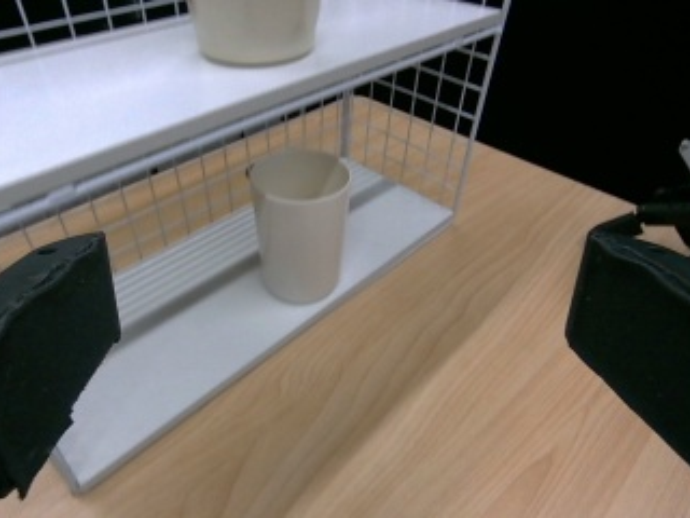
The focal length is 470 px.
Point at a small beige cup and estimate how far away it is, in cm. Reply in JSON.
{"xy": [300, 234], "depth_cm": 32.2}
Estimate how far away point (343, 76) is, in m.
0.261
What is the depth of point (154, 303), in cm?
37.5
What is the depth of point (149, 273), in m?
0.400
